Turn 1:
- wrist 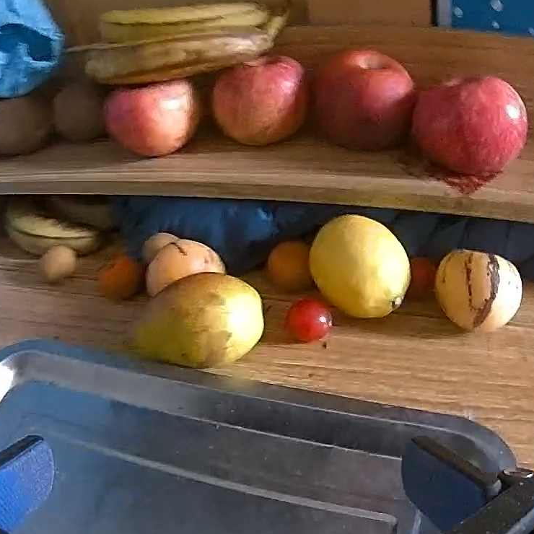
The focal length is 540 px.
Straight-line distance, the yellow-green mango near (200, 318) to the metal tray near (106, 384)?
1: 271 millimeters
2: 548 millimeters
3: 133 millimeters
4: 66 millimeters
4
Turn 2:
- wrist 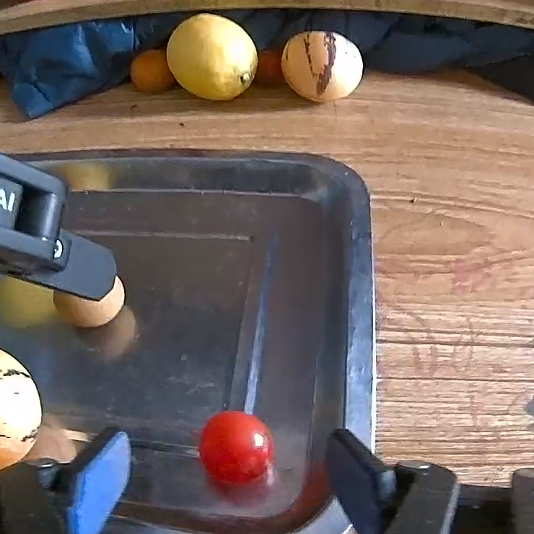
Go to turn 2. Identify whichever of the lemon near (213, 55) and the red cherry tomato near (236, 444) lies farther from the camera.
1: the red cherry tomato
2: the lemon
2
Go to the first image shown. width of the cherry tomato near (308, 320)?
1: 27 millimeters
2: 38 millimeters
1
